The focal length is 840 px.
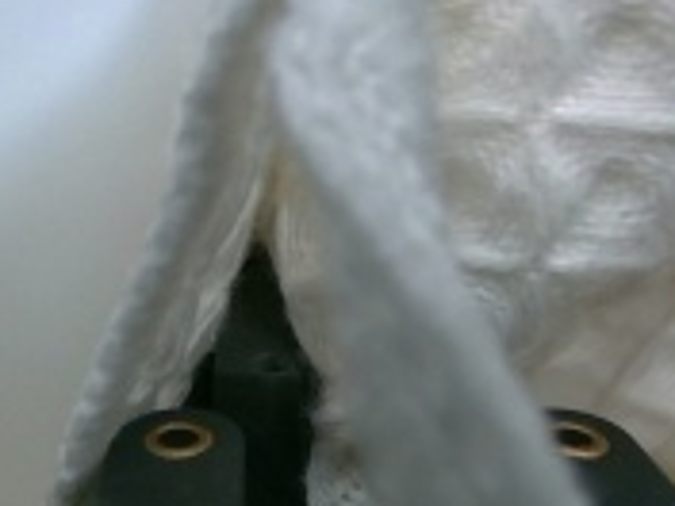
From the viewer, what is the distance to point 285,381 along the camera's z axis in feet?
0.259

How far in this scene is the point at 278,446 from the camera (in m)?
0.080

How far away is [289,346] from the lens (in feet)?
0.272

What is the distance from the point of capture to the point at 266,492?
3.16 inches

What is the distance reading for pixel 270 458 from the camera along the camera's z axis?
0.080 m

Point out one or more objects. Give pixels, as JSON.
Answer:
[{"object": "cloth", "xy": [669, 120]}]

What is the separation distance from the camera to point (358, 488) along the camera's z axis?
0.259ft
